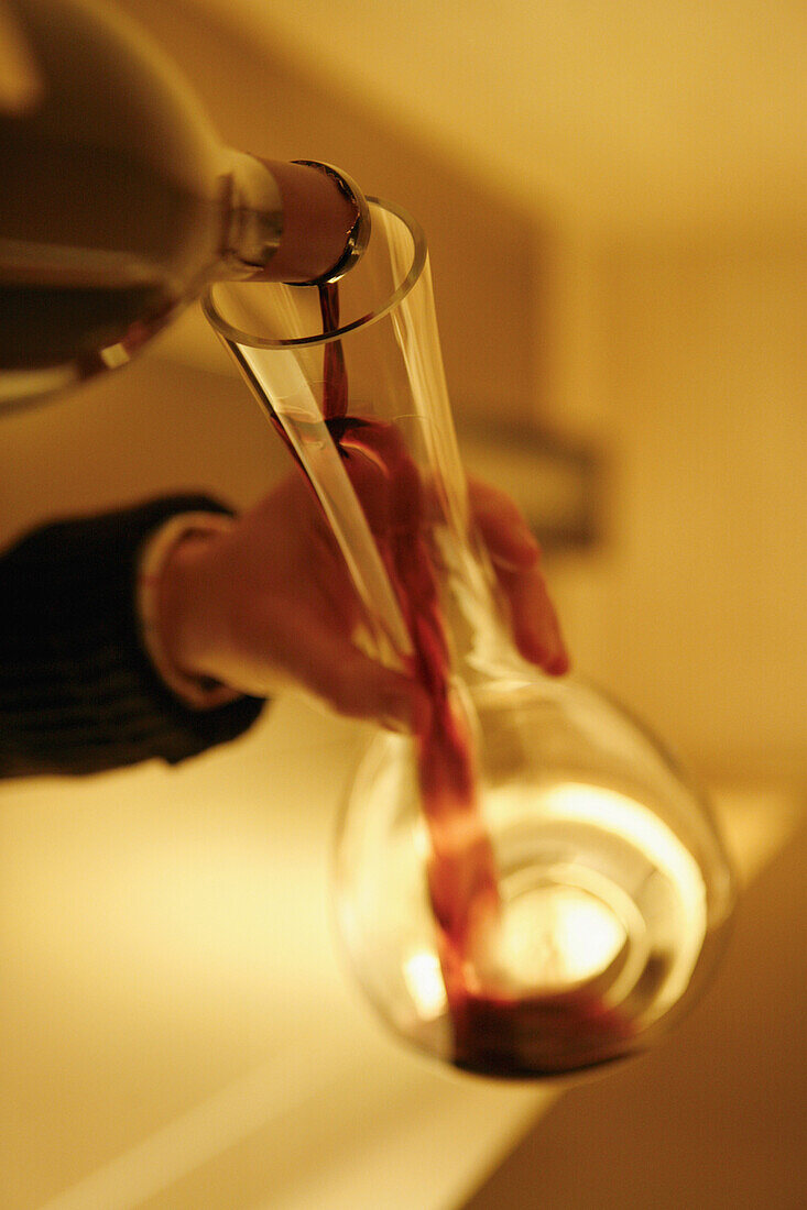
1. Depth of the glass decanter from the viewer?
approx. 43.3 centimeters
